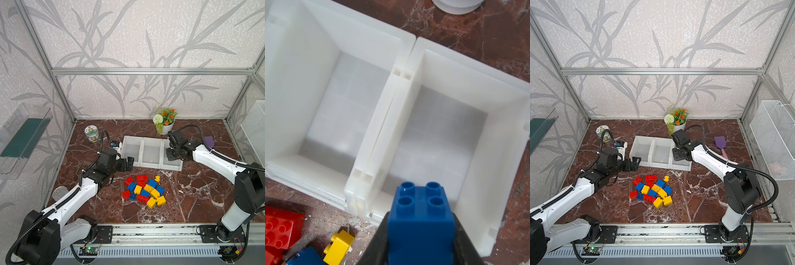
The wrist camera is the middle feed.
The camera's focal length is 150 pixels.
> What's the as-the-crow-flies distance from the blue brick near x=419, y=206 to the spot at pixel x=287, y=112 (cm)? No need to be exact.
18 cm
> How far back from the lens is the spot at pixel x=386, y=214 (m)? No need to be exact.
0.09 m
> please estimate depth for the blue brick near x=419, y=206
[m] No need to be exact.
0.08 m
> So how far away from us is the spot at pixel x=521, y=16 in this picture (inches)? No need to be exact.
8 in
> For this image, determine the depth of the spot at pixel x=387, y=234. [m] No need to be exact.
0.07 m
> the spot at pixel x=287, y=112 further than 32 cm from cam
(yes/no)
no
